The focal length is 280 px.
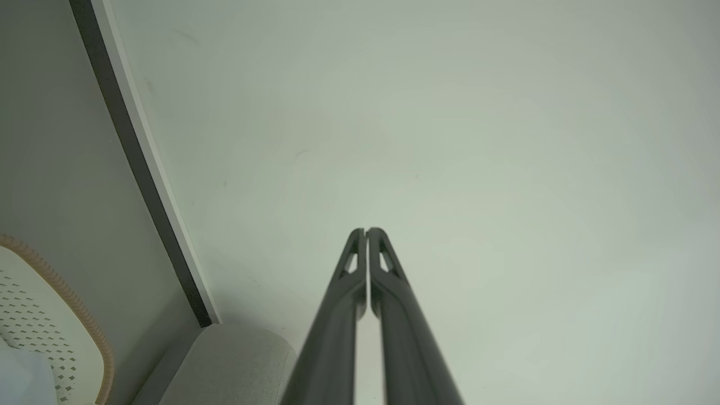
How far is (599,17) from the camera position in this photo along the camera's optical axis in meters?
0.424

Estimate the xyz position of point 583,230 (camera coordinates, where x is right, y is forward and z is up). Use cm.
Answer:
(52.8, 63.3, -3.6)

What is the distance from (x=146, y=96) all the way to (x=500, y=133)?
0.684 metres

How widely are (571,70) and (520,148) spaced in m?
0.153

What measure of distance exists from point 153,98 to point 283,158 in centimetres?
26.5

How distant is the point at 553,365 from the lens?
0.908 metres

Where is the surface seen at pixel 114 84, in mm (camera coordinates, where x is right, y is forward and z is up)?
(-458, 488, 246)

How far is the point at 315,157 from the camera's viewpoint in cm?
56.4

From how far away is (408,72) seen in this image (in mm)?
481

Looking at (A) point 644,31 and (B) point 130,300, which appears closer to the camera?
(A) point 644,31

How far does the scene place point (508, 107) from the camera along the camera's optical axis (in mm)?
505

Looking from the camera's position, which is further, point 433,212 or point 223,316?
point 223,316

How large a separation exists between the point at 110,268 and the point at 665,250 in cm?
126.9

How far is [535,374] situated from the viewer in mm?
939

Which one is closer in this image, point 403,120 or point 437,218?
point 403,120

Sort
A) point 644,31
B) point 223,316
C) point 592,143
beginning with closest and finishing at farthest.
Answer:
point 644,31, point 592,143, point 223,316

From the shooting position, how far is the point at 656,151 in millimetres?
529

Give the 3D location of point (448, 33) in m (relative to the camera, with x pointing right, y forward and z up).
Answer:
(0.146, 0.448, 0.304)

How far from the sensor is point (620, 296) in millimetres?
735

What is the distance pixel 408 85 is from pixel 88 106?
58.1 cm

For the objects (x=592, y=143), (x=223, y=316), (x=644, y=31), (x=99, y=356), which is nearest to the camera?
(x=99, y=356)

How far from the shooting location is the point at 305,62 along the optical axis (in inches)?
18.73

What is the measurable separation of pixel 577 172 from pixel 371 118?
1.464ft
